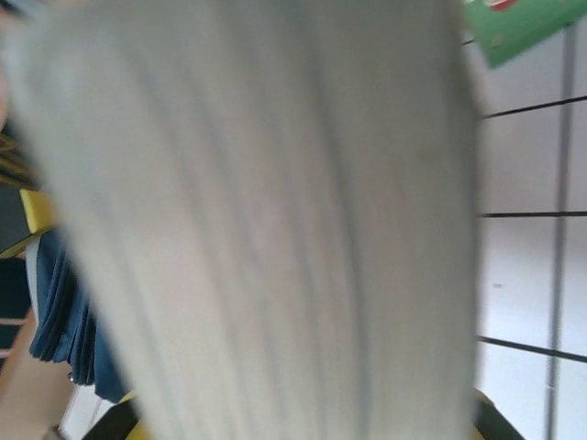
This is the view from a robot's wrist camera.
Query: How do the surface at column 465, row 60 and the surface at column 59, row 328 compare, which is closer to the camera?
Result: the surface at column 59, row 328
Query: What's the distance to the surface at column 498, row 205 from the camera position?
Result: 29.6 centimeters
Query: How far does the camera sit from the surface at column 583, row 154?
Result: 27.0 centimeters
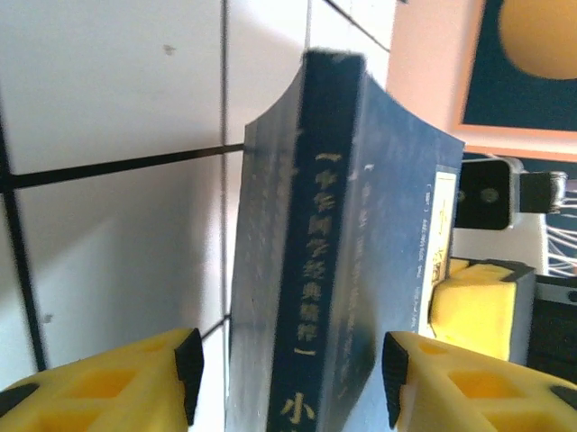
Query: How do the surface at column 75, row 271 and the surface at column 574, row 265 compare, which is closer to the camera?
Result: the surface at column 75, row 271
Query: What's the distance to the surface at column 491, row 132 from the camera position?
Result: 53.8 centimeters
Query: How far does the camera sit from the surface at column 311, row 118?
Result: 5.8 centimeters
